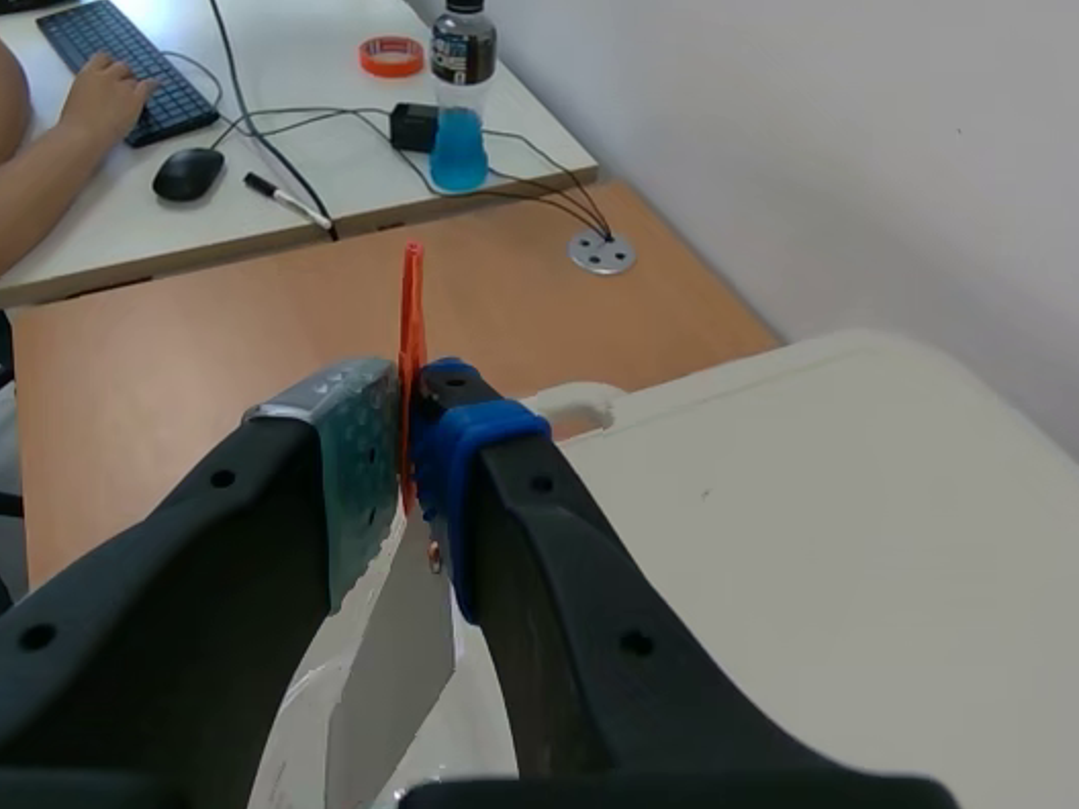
(1) Compared with the right side of the image, does the left side show less or more of the keyboard at (x=88, y=29)?
A. less
B. more
Solution: B.
(2) If the mouse should be pushed toward the bottle at (x=464, y=43), do the fingers go on its left or right side in the camera image?
A. right
B. left
Solution: B.
(3) If each half of the frame held a separate inventory, which half's inventory, left or right, would contain the mouse?
A. right
B. left
Solution: B.
(4) Cutting away the image from the top down, is the mouse gone before the bottle at (x=464, y=43)?
A. no
B. yes
Solution: A.
(5) If pixel rows were numbered from the bottom of the photo upward, which of the bottle at (x=464, y=43) or the mouse would sit on a higher-numbered row?
A. the mouse
B. the bottle
Solution: B.
